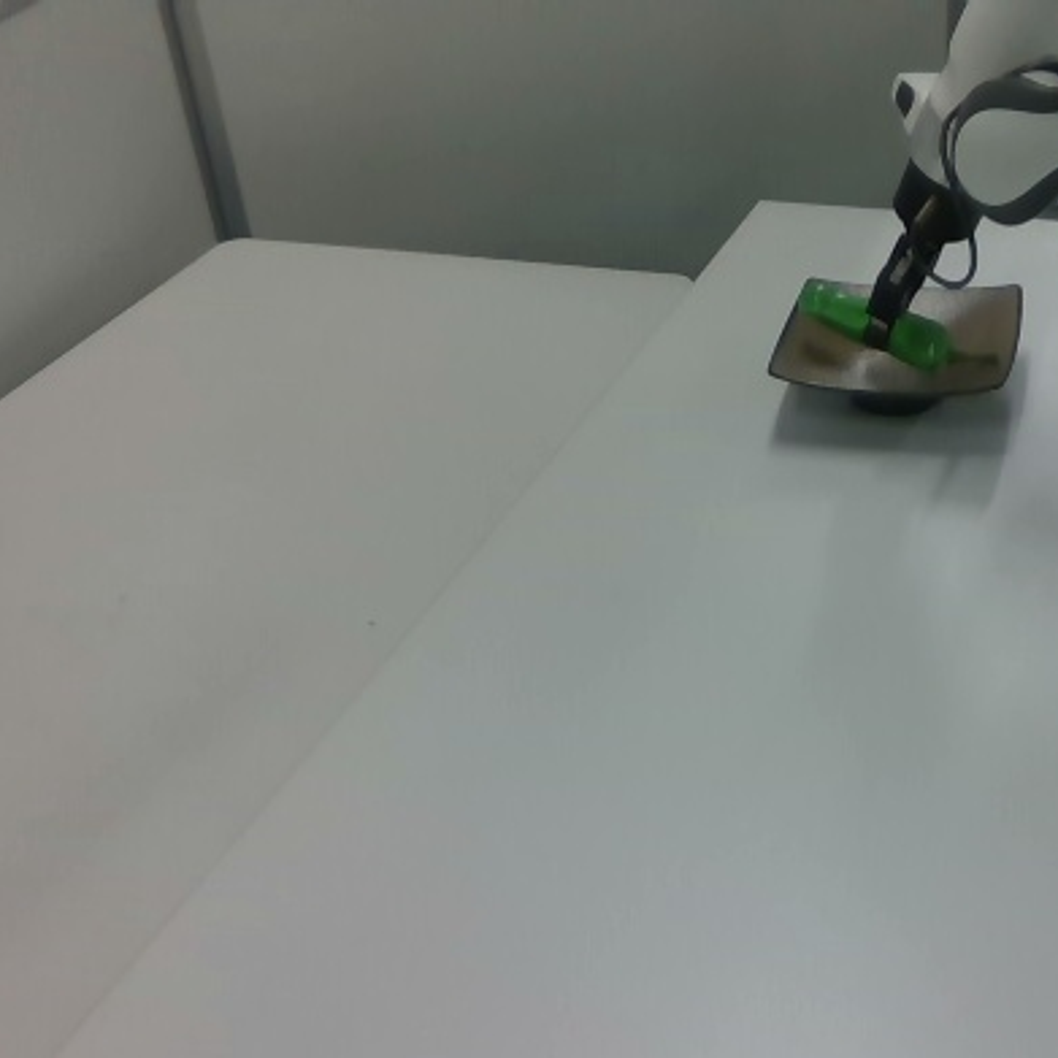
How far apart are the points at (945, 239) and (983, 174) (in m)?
0.192
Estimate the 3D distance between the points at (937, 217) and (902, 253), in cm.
4.5
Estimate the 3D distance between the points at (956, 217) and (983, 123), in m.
0.187
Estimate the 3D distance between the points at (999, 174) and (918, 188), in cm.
18.5
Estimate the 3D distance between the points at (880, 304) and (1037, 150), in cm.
28.7
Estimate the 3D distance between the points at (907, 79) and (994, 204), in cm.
22.5
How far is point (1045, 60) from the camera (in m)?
1.231
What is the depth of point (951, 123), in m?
1.290
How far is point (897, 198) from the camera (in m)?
1.379
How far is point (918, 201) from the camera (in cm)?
135.4
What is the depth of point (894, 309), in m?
1.408
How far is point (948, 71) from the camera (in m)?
1.282
